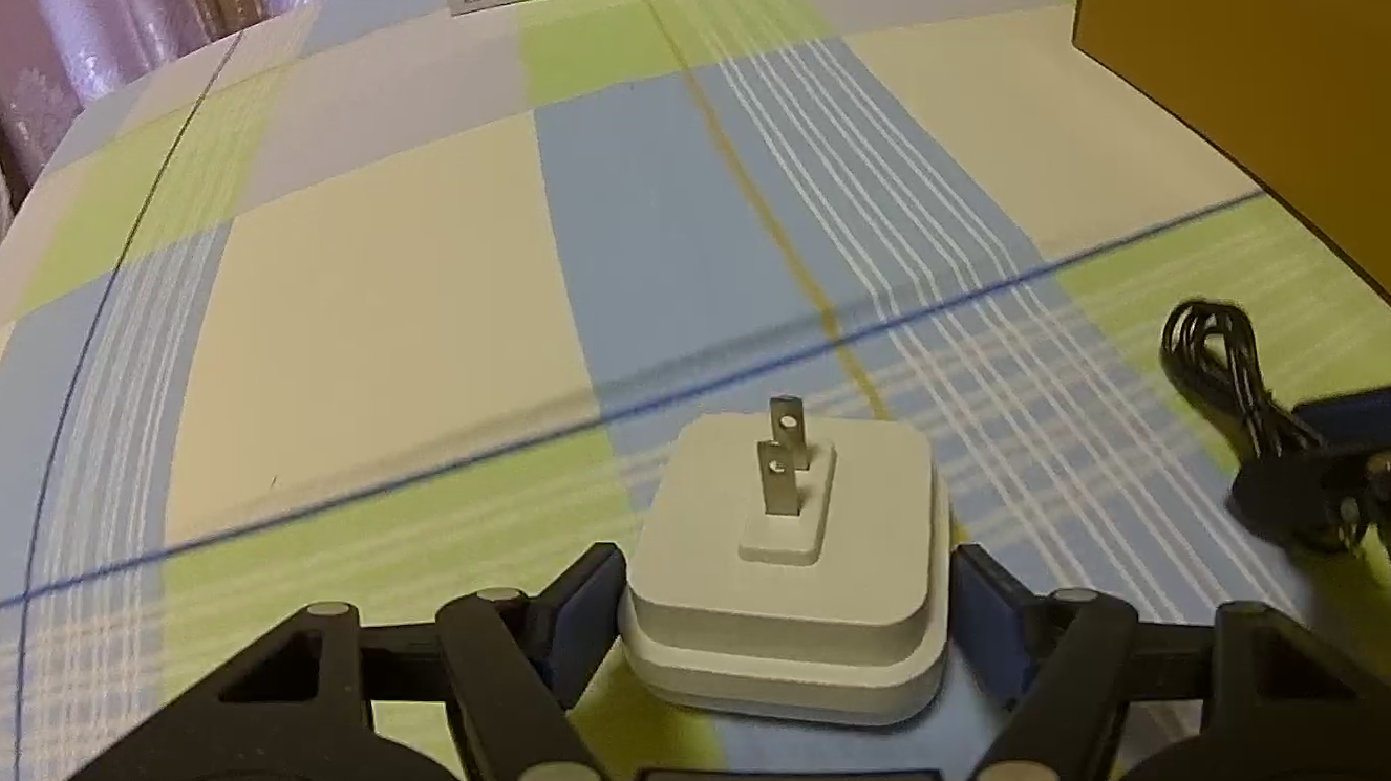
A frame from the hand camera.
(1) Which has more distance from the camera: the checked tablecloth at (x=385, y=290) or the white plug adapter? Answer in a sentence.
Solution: The checked tablecloth is farther.
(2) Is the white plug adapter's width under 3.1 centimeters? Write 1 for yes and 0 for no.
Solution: 0
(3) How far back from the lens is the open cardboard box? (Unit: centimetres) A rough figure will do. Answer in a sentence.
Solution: The camera is 20 centimeters from the open cardboard box.
